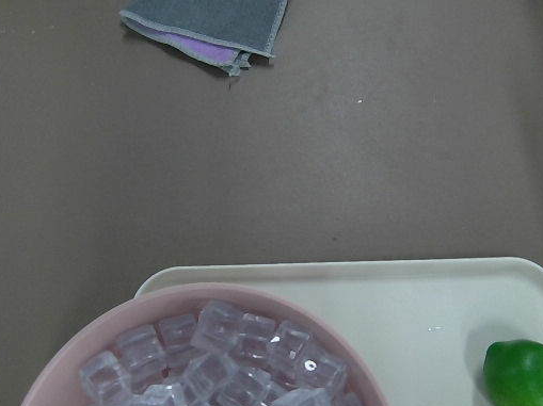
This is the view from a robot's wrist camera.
(1) check: width of the ice at pixel [219, 325] < 1 cm? Reply YES or NO.
Solution: NO
(2) How far away from the viewer does the ice at pixel [219, 325] sit? Use cm.
Solution: The scene depth at the ice at pixel [219, 325] is 28.0 cm.
